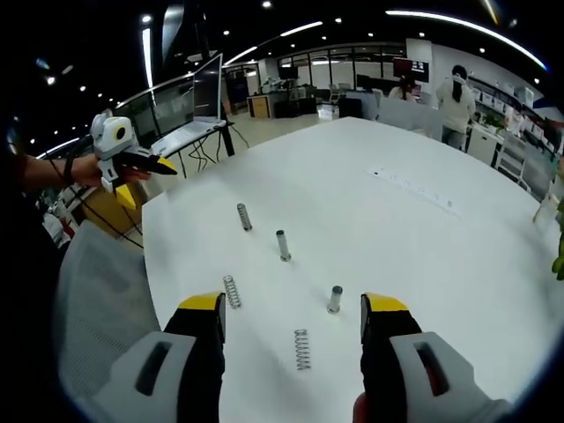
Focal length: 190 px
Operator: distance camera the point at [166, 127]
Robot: roughly 453.8 centimeters
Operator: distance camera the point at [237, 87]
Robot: roughly 481.6 centimeters
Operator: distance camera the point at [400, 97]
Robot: roughly 173.9 centimeters
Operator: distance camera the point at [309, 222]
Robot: roughly 34.6 centimeters
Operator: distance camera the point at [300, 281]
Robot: roughly 25.5 centimeters
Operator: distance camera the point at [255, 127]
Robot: roughly 411.2 centimeters
